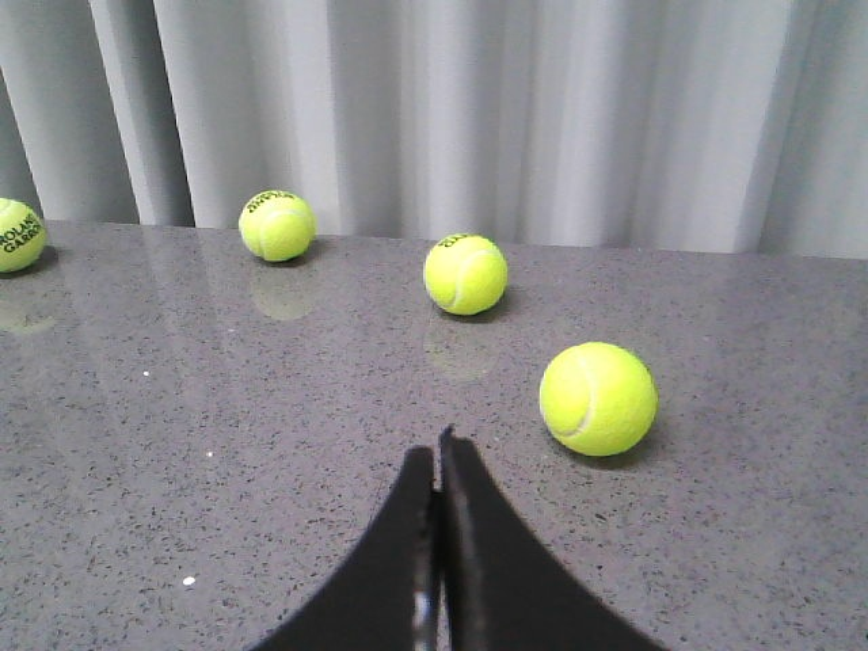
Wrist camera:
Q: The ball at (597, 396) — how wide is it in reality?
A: 6.7 centimetres
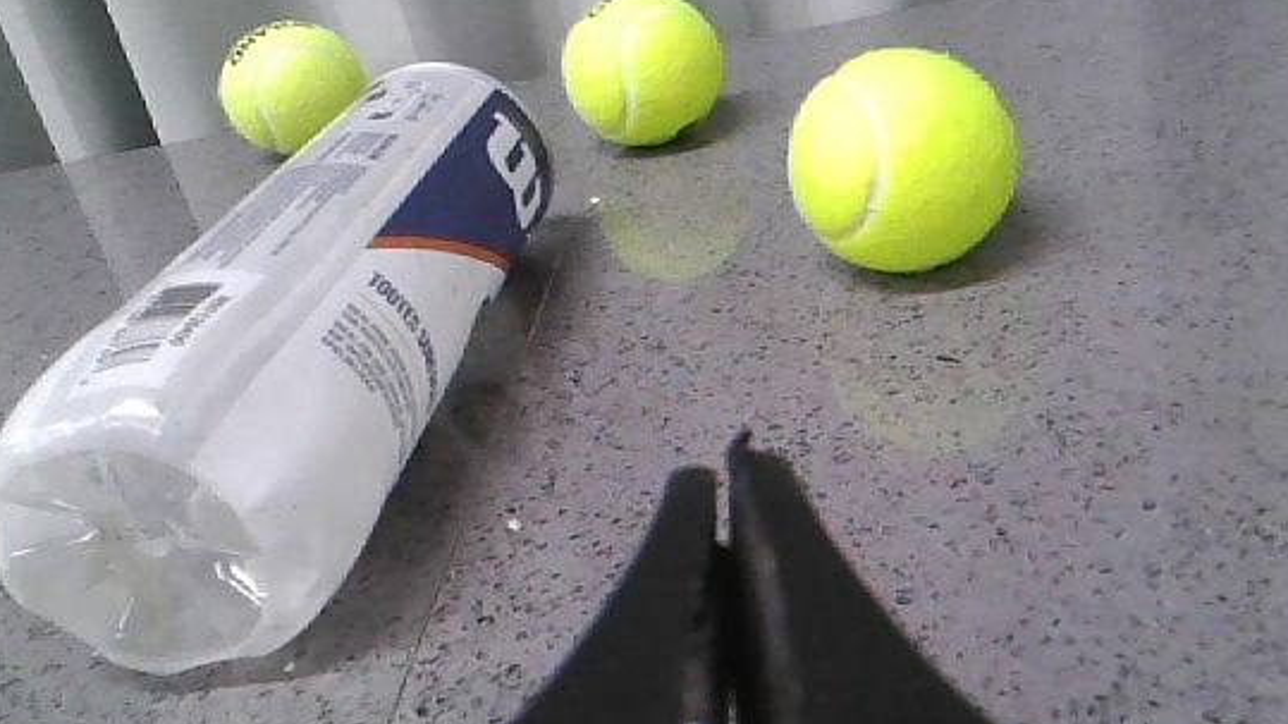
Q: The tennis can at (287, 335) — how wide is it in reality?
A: 7.4 centimetres
